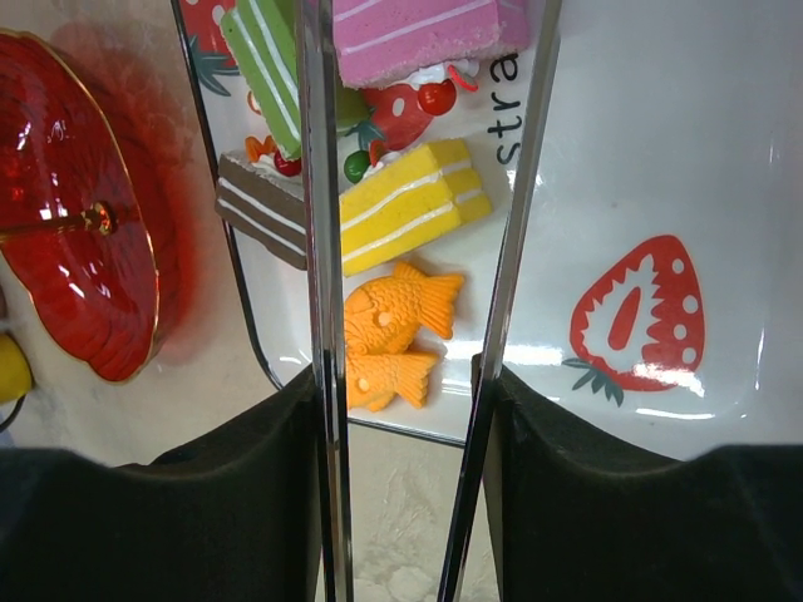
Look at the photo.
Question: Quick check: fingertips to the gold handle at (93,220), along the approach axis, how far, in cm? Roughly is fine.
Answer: around 19 centimetres

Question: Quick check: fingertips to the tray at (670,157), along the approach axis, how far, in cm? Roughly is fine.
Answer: around 5 centimetres

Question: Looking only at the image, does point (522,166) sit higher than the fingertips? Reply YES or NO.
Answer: YES

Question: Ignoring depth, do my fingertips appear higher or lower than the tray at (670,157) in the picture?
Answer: lower

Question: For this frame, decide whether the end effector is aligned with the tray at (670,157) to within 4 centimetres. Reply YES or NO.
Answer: NO

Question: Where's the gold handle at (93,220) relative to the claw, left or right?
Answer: left

